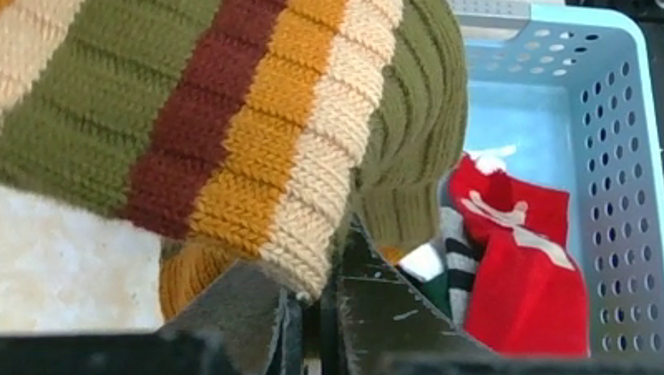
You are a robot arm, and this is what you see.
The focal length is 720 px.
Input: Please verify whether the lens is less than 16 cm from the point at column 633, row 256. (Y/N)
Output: N.
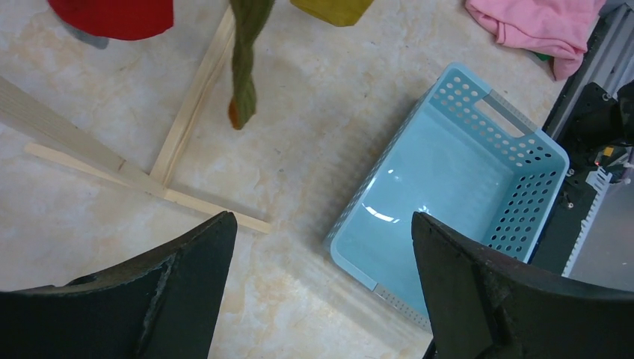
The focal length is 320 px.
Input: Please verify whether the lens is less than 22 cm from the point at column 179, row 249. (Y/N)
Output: Y.
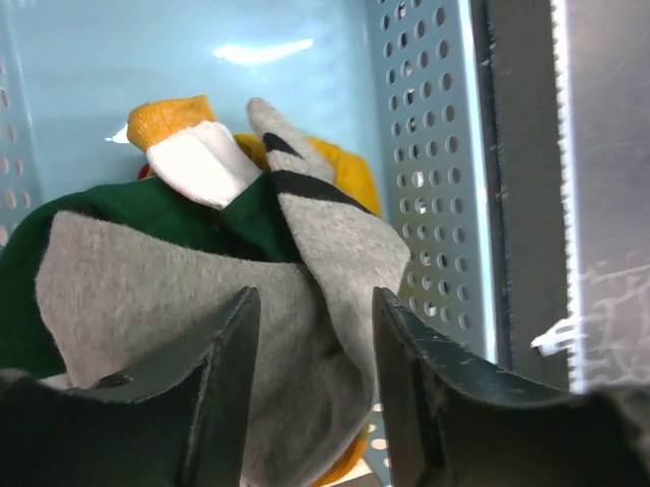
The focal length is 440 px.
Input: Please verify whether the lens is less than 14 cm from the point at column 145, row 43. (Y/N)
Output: N.
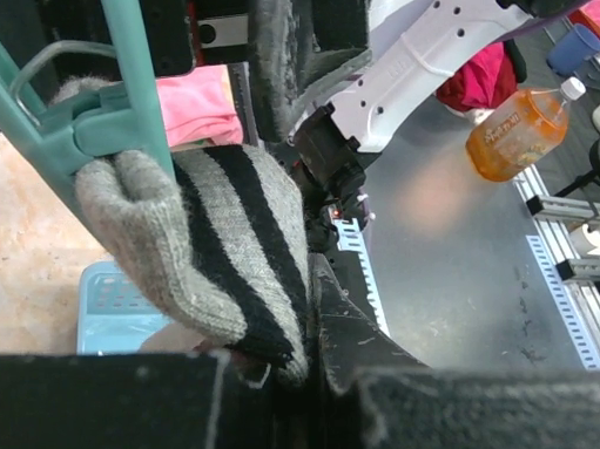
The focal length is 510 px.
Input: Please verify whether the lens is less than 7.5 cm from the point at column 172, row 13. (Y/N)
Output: N.
